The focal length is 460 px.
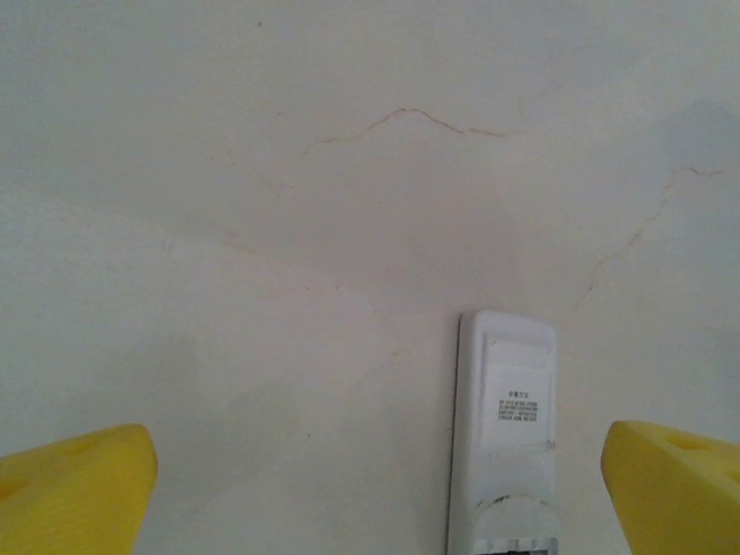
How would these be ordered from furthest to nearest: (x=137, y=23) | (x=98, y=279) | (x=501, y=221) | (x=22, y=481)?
1. (x=501, y=221)
2. (x=137, y=23)
3. (x=98, y=279)
4. (x=22, y=481)

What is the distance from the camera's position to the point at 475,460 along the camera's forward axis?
209mm

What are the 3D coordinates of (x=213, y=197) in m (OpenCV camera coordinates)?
(-0.067, -0.034, 0.192)

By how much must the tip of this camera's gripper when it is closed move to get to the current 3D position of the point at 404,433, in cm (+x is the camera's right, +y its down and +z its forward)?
(1.4, 3.8, 11.8)

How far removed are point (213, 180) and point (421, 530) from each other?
0.182m

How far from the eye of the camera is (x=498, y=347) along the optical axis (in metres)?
0.226

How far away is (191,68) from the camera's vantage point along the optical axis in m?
0.197

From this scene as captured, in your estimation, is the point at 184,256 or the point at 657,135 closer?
the point at 184,256

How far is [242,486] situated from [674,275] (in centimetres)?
31.0

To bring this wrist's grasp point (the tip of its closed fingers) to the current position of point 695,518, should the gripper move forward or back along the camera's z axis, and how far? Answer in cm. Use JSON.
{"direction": "back", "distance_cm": 2.5}

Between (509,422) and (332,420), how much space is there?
0.283ft

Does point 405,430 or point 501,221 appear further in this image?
point 501,221

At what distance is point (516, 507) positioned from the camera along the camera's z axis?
21.0 centimetres

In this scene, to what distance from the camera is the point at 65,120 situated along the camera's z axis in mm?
174

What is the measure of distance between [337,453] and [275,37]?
0.640ft

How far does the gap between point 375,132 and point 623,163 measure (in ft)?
0.627

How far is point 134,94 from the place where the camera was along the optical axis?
0.186m

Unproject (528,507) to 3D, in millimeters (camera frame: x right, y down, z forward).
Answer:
(75, 109, 213)

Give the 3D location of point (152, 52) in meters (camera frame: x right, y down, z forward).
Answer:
(-0.093, -0.095, 0.191)

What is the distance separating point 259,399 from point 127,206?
93 millimetres

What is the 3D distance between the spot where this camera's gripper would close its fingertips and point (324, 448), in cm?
11.1

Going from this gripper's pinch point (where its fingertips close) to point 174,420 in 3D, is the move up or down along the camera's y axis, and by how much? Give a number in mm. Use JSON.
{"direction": "down", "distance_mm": 20}

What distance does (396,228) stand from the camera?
0.746ft

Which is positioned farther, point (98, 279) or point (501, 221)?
point (501, 221)

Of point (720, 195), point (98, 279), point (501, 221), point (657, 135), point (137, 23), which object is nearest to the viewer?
point (98, 279)

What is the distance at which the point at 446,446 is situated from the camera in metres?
0.220

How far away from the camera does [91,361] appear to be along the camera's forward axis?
0.541 feet
